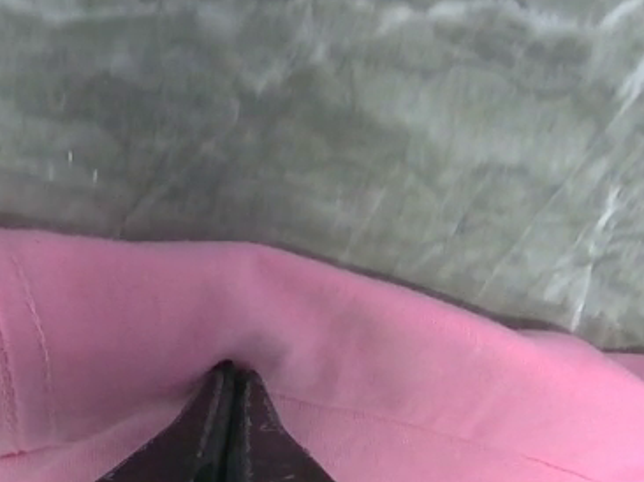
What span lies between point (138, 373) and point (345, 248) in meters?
0.052

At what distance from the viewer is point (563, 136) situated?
6.46 inches

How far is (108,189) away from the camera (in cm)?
13.0

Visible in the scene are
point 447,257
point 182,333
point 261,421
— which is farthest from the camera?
point 447,257

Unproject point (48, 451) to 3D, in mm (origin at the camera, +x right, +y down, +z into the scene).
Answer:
(-55, 42, 131)

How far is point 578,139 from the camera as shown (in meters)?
0.166

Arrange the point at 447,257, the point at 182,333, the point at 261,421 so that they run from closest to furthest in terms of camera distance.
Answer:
1. the point at 261,421
2. the point at 182,333
3. the point at 447,257

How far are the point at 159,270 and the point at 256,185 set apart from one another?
26 millimetres

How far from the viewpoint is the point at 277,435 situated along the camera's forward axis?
0.101 meters

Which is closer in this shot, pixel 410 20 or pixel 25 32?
pixel 25 32

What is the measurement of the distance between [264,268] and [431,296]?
4.5cm

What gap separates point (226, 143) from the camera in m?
0.136

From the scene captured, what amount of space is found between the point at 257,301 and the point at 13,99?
2.35 inches

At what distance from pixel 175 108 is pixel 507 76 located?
72mm

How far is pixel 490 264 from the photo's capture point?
0.550 ft

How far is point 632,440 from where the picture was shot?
0.643ft

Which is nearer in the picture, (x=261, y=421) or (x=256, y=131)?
(x=261, y=421)

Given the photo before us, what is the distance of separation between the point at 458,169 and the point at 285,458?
86 millimetres

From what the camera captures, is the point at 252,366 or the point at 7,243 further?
the point at 252,366

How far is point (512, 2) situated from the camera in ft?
0.491

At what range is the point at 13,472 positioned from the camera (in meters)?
0.128

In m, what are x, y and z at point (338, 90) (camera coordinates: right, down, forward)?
(0.003, -0.030, 0.142)

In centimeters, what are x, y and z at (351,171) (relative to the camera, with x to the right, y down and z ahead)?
(0.6, -1.4, 14.8)
